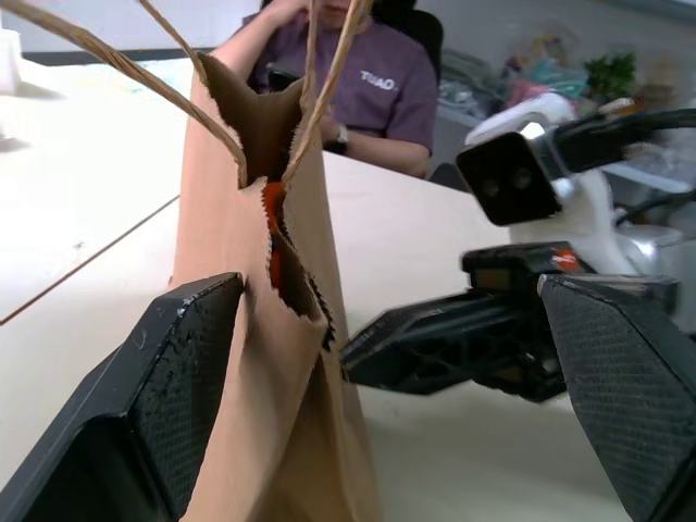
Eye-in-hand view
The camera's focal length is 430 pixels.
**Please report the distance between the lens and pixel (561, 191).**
Approximately 17.4 cm

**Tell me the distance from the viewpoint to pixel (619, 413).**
Approximately 7.2 cm

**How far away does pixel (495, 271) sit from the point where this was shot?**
Approximately 17.2 cm

